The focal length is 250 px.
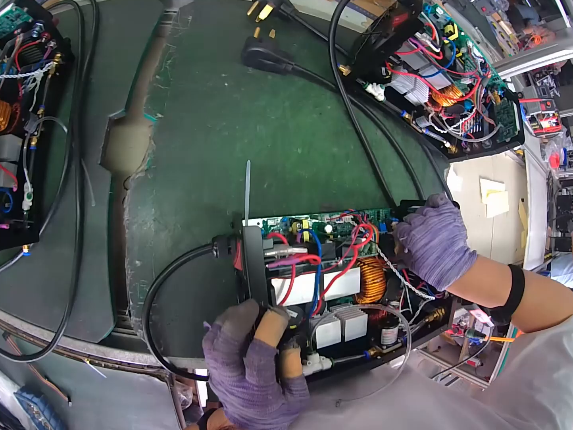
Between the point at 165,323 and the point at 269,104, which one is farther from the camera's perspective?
the point at 269,104

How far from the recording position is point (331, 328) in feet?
0.86

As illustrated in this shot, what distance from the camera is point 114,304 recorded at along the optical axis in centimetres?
26.9

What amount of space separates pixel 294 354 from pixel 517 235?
1348 mm

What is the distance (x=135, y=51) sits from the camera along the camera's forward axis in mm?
258

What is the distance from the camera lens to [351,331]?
270mm

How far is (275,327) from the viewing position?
17.7 cm

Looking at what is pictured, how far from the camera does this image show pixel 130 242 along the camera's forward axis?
27.3 cm

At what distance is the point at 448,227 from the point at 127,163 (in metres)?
0.47

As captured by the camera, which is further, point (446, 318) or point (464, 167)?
point (464, 167)

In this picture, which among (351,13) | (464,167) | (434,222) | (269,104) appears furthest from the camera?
(464,167)

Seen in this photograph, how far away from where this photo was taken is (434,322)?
298mm

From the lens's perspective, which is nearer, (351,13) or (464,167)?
(351,13)

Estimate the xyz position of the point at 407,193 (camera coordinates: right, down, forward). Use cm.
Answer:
(22.2, -3.9, 40.8)

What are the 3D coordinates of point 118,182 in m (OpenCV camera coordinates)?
(-0.267, -0.049, 0.318)

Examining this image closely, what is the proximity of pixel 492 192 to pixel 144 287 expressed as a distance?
3.560 feet

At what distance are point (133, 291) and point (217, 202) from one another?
0.564 feet

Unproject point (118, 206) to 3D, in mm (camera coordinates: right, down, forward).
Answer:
(-257, -12, 309)

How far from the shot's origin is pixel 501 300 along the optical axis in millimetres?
190

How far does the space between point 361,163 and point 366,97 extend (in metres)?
0.12

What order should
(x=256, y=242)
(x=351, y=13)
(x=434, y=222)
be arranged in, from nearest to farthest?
(x=256, y=242)
(x=434, y=222)
(x=351, y=13)

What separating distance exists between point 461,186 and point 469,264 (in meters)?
0.51

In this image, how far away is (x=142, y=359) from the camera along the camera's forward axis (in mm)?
277
